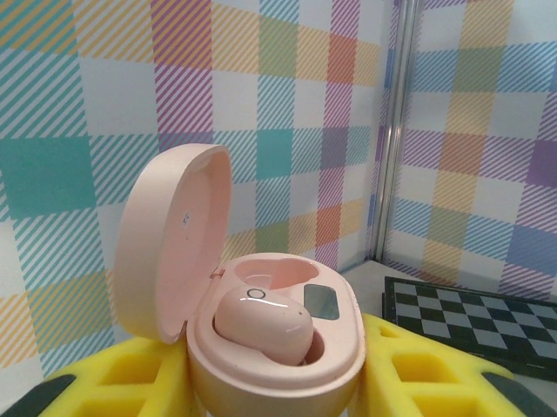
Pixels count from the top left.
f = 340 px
The vector from the pink charging case at (278, 366) to the spot at (97, 230) has a length of 17.3 in.
The pink charging case at (278, 366) appears at a camera distance of 2.4 in.
The image puts the spot at (318, 275) at a depth of 3.9 in.
